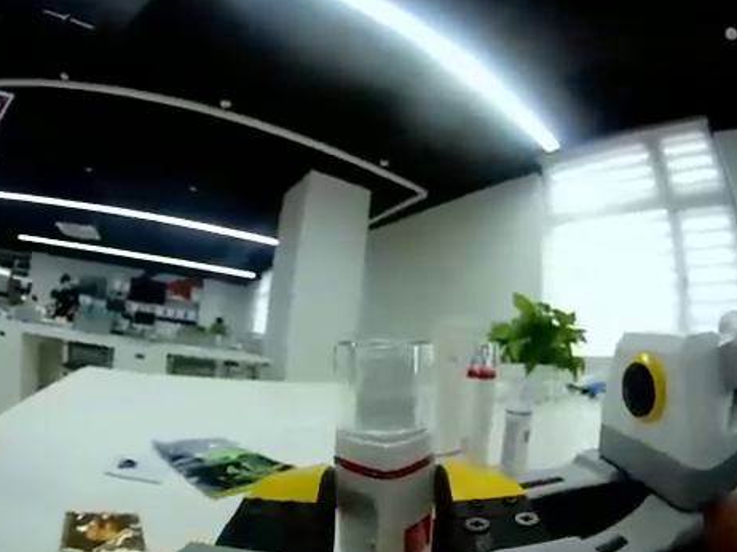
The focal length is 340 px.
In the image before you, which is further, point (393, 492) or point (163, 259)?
point (163, 259)

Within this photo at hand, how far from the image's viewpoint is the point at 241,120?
244.5 cm

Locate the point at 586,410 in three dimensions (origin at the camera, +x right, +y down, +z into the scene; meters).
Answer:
(0.626, 0.370, 0.764)

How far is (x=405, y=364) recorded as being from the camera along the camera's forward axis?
0.090 meters

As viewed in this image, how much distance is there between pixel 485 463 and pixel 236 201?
4339 millimetres

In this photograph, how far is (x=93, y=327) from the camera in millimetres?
3797

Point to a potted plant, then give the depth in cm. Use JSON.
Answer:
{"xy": [538, 337], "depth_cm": 97.7}

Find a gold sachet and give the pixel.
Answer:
(101, 535)

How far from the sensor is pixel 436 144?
2.963m

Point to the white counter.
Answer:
[45, 468]

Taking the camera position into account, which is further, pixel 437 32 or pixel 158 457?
pixel 437 32

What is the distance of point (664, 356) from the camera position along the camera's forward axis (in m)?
0.085

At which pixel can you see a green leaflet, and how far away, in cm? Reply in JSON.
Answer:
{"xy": [219, 466], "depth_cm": 29.5}

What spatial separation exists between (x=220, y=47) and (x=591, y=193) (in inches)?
119.29

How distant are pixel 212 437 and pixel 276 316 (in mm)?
2773

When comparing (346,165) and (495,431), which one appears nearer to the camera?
(495,431)

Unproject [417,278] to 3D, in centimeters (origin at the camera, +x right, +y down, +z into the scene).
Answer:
(52.7, 2.4, 364.4)

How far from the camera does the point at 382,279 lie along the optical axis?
163.72 inches

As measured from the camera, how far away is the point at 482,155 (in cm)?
300.7

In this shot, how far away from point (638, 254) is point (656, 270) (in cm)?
18.3

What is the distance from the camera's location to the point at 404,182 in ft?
11.054
